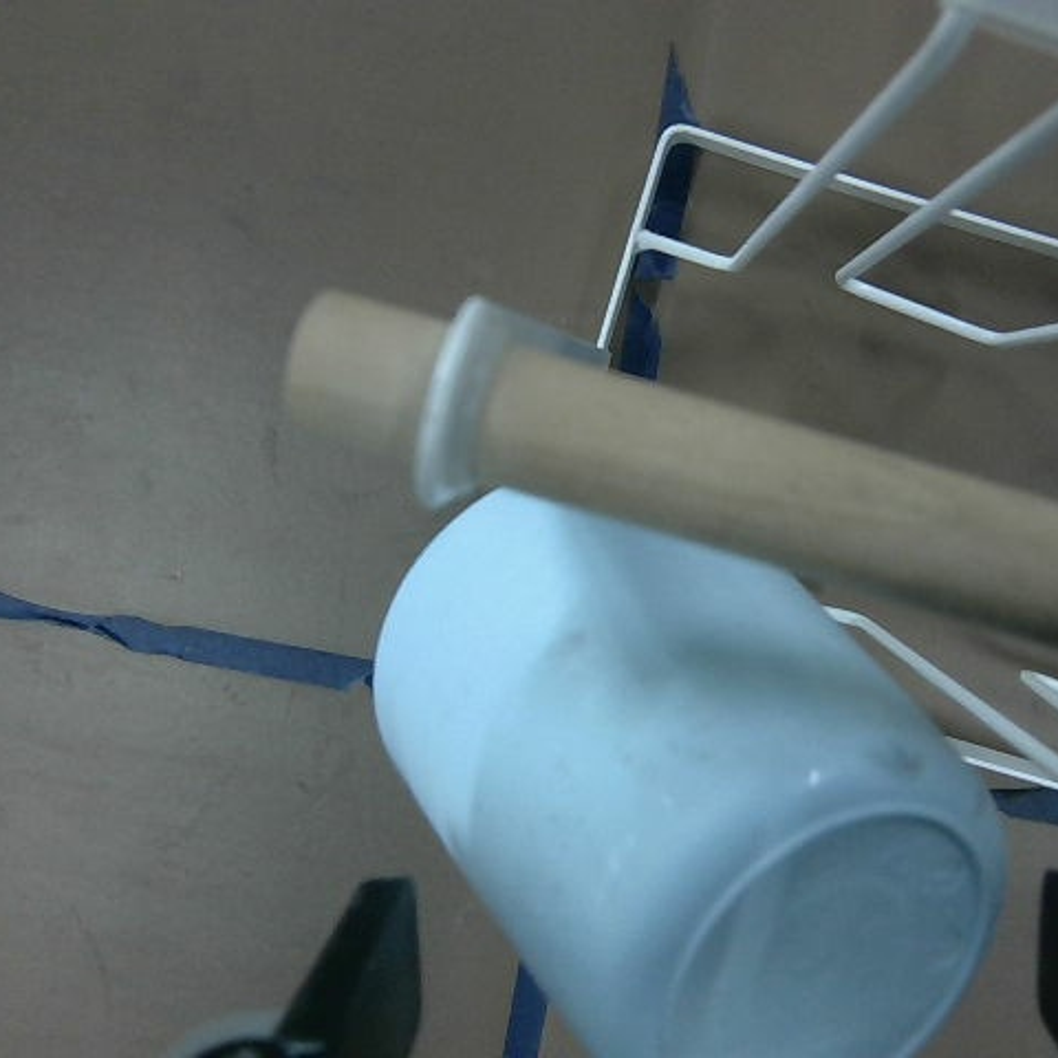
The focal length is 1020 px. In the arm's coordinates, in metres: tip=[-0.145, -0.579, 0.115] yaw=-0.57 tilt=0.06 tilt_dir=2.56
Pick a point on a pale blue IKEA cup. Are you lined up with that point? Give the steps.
Pale blue IKEA cup: at (666, 792)
Where the gripper would land: (718, 706)
Offset right in the image ≈ -0.007 m
Offset up in the image ≈ 0.031 m, ignoring height (the point only appears below the landing spot because of the viewpoint)
Image right, in the arm's axes = (cos(yaw), sin(yaw)) = (cos(-0.57), sin(-0.57)) = (0.842, -0.540)
Image up, in the arm's axes = (-sin(yaw), cos(yaw)) = (0.540, 0.842)
Move = offset right × image right + offset up × image up = -0.007 × (0.842, -0.540) + 0.031 × (0.540, 0.842) = (0.011, 0.030) m
New position = tip + move = (-0.145, -0.579) + (0.011, 0.030) = (-0.134, -0.549) m
Length of the move = √(0.011² + 0.030²) = 0.032 m
Lined up (within 0.02 m)? 0.032 ≥ 0.02, so no
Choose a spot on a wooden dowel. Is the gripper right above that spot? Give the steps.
Wooden dowel: at (929, 505)
Where the gripper would land: (718, 706)
Offset right in the image ≈ 0.018 m
Offset up in the image ≈ 0.067 m
Image right, in the arm's axes = (cos(yaw), sin(yaw)) = (cos(-0.57), sin(-0.57)) = (0.842, -0.540)
Image up, in the arm's axes = (-sin(yaw), cos(yaw)) = (0.540, 0.842)
Move = offset right × image right + offset up × image up = 0.018 × (0.842, -0.540) + 0.067 × (0.540, 0.842) = (0.051, 0.047) m
New position = tip + move = (-0.145, -0.579) + (0.051, 0.047) = (-0.094, -0.532) m
Length of the move = √(0.051² + 0.047²) = 0.069 m
Lined up (within 0.02 m)? 0.069 ≥ 0.02, so no
